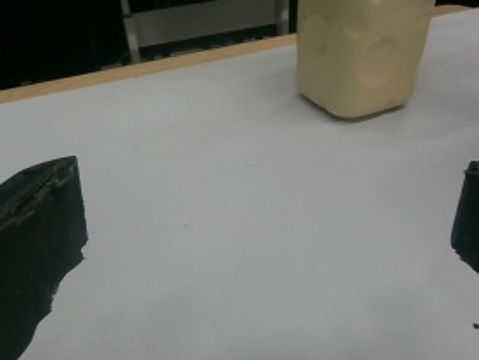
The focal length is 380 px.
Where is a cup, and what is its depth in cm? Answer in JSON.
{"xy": [365, 37], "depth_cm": 26.5}
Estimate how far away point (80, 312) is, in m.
0.178
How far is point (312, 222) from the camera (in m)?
0.219
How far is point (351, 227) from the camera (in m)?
0.214
